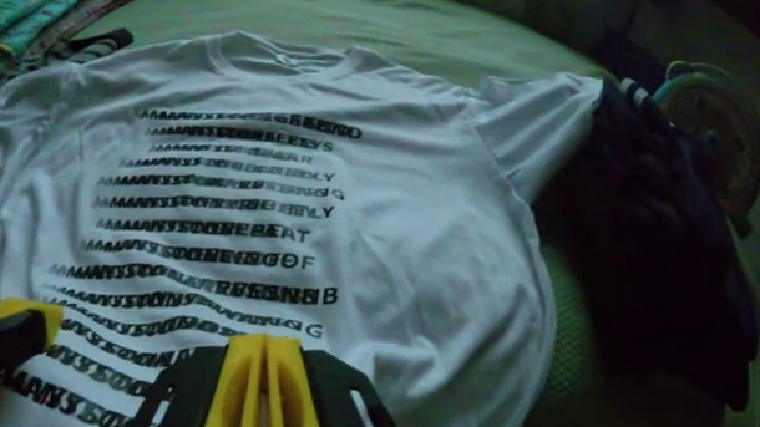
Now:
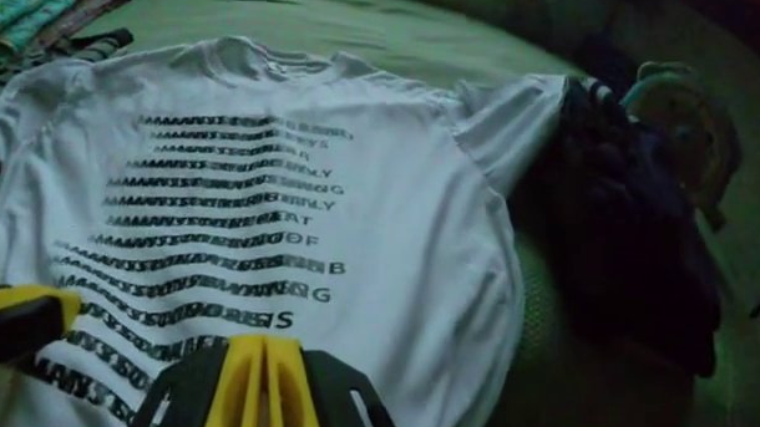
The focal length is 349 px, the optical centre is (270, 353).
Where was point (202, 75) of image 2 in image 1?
[204, 69]
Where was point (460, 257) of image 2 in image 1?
[481, 270]
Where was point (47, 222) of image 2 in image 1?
[39, 230]
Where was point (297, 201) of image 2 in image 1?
[295, 209]
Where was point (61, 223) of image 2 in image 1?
[52, 231]
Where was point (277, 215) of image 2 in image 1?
[273, 227]
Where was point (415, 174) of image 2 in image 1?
[432, 176]
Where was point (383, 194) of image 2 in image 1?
[395, 199]
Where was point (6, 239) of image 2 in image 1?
out of view
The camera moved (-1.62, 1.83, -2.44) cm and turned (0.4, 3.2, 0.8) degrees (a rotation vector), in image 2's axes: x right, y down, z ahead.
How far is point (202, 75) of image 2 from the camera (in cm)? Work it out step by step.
Same point in image 1: (204, 69)
Lens distortion: too large to triangulate
Depth ≈ 35.7 cm
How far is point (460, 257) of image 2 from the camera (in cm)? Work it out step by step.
Same point in image 1: (481, 270)
Lens distortion: too large to triangulate
Depth ≈ 25.2 cm
